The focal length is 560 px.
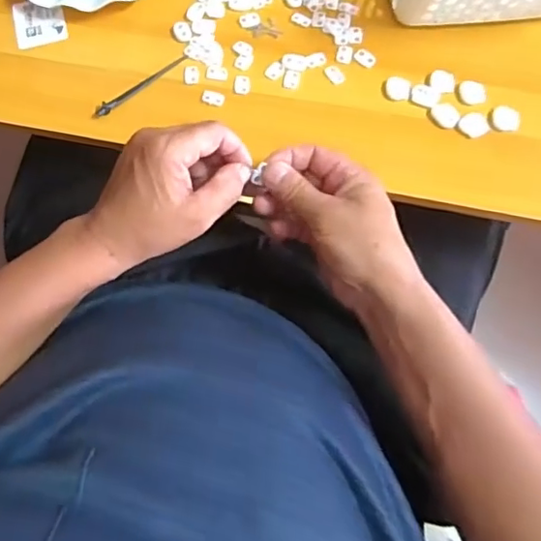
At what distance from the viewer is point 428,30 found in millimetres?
534

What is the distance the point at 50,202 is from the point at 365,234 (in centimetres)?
31.3

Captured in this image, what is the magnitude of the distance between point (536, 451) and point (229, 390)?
6.85 inches

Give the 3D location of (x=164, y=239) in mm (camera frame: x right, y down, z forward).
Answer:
(-73, -23, 384)

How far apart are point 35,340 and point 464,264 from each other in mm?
381

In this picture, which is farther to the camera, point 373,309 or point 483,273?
point 483,273

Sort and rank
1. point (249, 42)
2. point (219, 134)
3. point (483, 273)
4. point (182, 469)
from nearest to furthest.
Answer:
point (182, 469) → point (219, 134) → point (249, 42) → point (483, 273)

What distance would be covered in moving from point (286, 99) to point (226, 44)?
8.0 cm

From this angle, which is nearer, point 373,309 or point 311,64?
point 373,309

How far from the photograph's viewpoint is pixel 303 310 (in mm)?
524

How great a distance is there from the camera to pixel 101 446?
28.9 centimetres

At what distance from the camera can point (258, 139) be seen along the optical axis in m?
0.477

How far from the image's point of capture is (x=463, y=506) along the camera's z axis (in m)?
0.403

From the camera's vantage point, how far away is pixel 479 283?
0.578 meters

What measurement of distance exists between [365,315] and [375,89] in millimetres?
212

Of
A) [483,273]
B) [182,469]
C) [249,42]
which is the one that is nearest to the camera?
[182,469]

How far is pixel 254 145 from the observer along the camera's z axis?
0.476 meters

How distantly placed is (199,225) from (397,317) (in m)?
0.138

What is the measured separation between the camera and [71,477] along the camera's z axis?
269 mm

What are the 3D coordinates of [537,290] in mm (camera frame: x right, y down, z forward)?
(431, 13, 1088)

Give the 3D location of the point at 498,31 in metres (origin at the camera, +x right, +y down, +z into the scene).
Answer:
(0.212, -0.228, 0.545)

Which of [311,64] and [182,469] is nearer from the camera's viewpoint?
[182,469]

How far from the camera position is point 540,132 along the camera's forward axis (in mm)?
505
